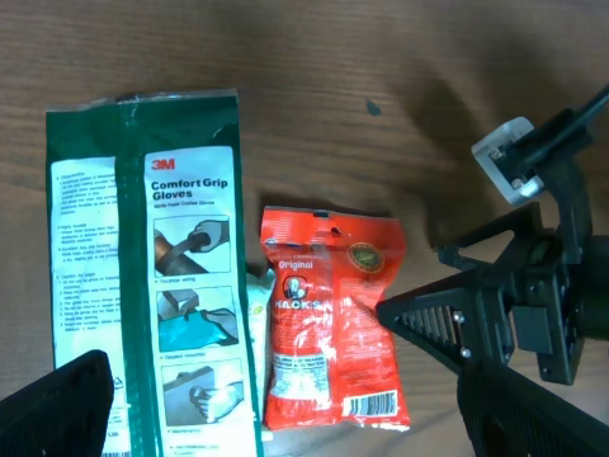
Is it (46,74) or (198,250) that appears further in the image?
(46,74)

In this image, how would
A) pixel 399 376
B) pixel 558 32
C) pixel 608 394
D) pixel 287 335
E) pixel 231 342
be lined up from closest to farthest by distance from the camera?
pixel 231 342
pixel 287 335
pixel 399 376
pixel 608 394
pixel 558 32

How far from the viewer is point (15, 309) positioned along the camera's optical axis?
272mm

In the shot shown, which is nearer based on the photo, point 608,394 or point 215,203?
point 215,203

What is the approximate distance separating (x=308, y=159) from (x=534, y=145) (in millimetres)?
166

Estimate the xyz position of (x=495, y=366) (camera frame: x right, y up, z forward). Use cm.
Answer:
(3.9, -2.8, 8.6)

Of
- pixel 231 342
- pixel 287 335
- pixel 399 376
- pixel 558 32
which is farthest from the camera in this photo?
pixel 558 32

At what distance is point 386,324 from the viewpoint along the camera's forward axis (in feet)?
0.85

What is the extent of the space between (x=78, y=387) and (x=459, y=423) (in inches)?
13.54

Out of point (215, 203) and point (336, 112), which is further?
point (336, 112)

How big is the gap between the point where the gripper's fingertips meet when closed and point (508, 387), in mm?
47

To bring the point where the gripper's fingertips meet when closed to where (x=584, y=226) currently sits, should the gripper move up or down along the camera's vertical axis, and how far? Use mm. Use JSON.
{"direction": "up", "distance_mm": 35}

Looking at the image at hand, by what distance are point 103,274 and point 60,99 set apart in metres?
0.14

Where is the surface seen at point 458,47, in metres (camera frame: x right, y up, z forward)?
(0.141, 0.166, 0.384)

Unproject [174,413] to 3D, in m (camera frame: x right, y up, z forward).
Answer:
(-0.083, -0.117, 0.257)

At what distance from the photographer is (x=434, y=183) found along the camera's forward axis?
1.194 ft

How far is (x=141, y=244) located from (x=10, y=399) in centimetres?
20.6

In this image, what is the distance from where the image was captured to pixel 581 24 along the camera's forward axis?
0.42m

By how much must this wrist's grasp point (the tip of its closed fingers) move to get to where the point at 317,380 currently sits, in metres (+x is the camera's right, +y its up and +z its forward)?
(0.015, -0.073, 0.196)

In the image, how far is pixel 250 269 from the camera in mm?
316

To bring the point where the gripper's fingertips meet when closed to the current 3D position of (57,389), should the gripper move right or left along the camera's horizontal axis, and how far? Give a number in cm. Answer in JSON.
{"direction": "left", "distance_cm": 4.1}

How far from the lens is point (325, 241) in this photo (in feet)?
1.02

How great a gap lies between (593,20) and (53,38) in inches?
19.68

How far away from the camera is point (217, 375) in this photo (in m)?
0.26

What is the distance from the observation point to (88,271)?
26.7 cm

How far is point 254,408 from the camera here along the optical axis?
264mm

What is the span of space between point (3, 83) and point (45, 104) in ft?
0.10
